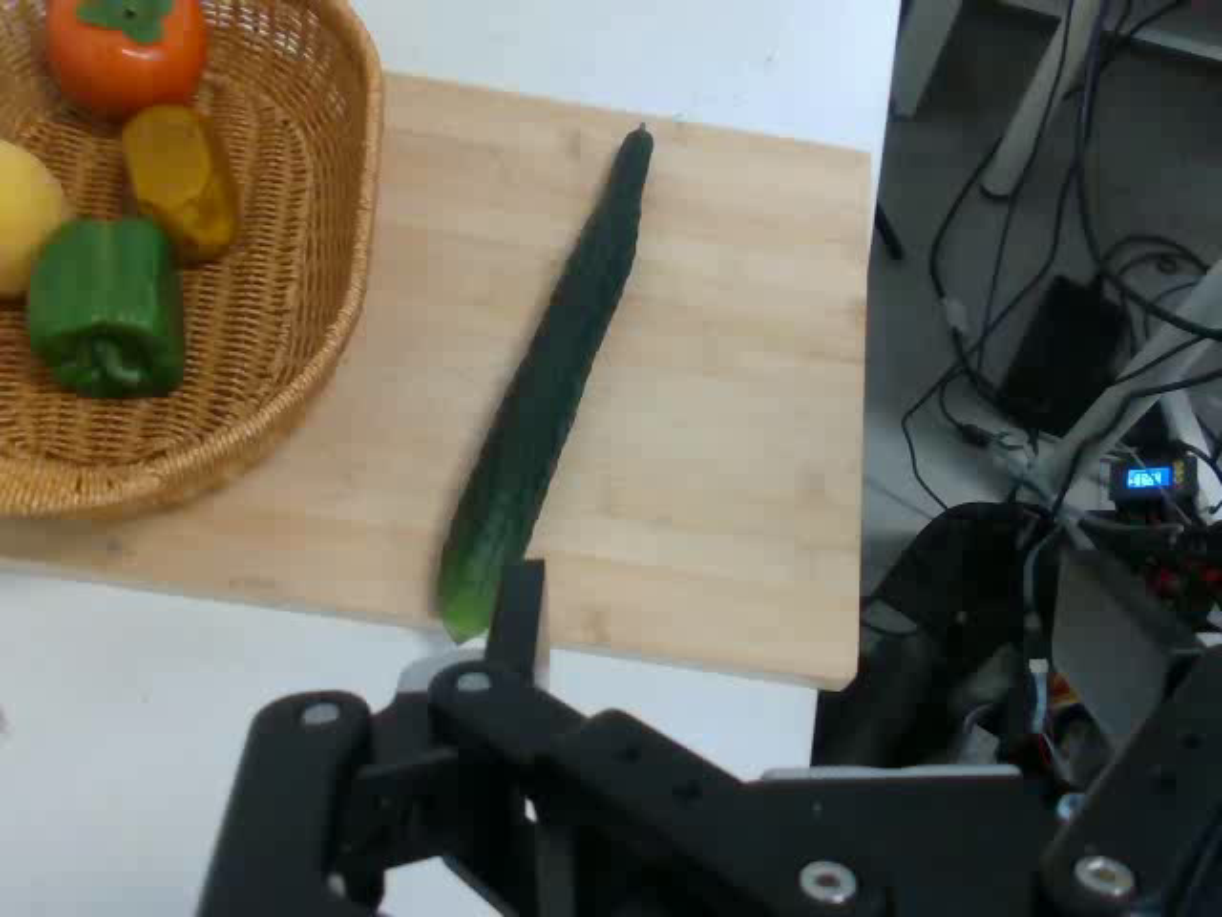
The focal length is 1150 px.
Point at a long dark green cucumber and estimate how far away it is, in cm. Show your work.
Pixel: (548, 383)
Endpoints: (516, 369), (582, 394)
Size in the image = √((582 − 516)² + (394 − 369)²) = 71 px
Real size ≈ 3.8 cm
Depth = focal length × real size ÷ size in the image = 1150 × 3.8 ÷ 71 = 61.5 cm
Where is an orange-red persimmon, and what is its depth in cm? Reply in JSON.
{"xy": [126, 48], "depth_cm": 63.3}
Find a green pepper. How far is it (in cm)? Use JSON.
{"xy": [105, 304], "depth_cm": 55.2}
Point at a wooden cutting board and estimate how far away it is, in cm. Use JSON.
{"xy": [747, 480], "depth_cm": 62.8}
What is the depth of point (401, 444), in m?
0.613
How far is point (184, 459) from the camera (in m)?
0.522
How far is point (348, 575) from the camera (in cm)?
57.4
